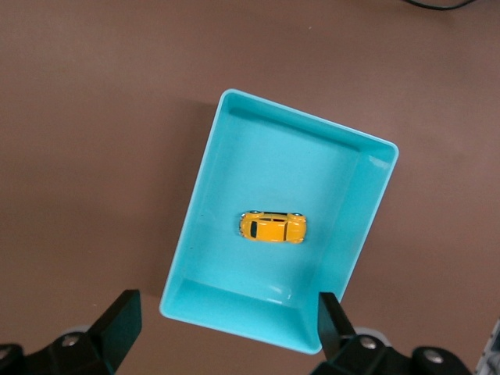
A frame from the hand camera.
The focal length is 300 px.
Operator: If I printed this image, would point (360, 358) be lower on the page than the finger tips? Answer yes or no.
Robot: yes
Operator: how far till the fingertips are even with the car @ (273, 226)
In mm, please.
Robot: 299
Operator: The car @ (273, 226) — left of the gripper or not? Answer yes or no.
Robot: no
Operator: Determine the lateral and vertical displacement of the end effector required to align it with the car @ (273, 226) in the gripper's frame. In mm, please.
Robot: 46 to the right / 34 down
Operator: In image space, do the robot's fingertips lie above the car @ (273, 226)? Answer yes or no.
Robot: no
